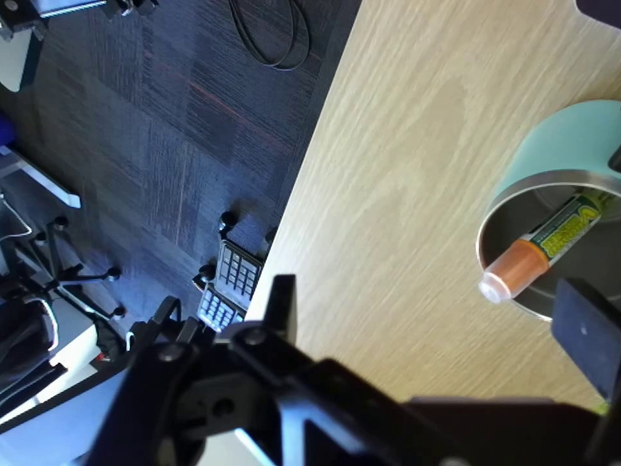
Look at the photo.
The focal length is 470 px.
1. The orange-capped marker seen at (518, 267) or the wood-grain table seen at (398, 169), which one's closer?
The orange-capped marker.
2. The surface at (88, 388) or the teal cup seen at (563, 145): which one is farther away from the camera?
The surface at (88, 388).
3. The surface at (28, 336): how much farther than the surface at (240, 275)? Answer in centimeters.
145.1 centimetres.
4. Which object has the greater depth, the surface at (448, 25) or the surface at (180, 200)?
The surface at (180, 200).
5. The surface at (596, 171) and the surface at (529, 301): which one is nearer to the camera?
The surface at (596, 171).
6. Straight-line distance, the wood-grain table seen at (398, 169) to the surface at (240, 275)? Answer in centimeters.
55.6 centimetres.
